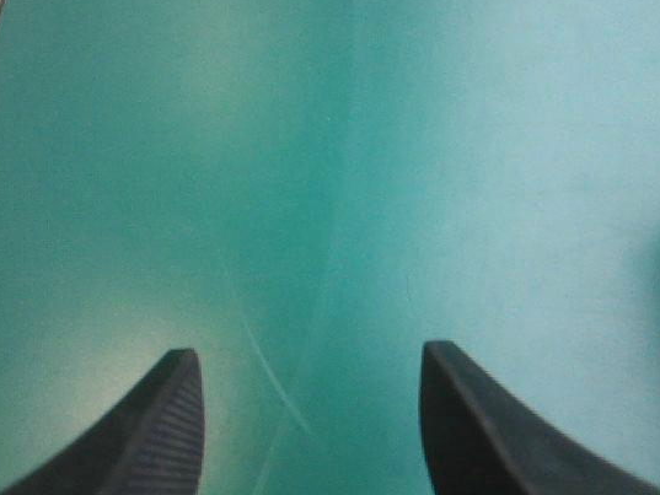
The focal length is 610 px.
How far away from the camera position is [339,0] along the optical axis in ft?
0.99

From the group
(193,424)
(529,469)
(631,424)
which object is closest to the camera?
(529,469)

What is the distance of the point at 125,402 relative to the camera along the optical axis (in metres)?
0.10

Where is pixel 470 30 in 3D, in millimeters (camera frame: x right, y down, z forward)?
(67, -105, 293)

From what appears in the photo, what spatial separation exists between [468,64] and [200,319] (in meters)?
0.17

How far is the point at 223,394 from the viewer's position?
0.27 meters

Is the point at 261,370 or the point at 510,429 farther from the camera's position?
the point at 261,370

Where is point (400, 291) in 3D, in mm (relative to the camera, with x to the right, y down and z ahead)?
(31, 20, 272)

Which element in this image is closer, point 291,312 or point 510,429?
point 510,429

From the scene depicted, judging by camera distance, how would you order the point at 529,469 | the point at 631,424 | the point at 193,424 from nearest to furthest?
the point at 529,469 < the point at 193,424 < the point at 631,424

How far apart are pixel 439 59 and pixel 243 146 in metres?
0.10

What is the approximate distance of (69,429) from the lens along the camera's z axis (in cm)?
27.1

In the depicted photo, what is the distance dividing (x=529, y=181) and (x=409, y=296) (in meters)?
0.07

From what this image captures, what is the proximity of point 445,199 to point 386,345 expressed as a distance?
71 mm

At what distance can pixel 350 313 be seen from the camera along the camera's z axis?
0.27m

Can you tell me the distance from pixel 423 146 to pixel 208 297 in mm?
122

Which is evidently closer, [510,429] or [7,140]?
[510,429]

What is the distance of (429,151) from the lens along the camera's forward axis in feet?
0.93

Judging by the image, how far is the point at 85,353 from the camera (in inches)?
10.92

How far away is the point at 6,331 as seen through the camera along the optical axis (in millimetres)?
282

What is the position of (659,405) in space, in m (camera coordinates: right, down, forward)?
(0.132, 0.064, 0.255)

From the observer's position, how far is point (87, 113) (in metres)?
0.30

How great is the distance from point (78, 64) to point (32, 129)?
0.04 m
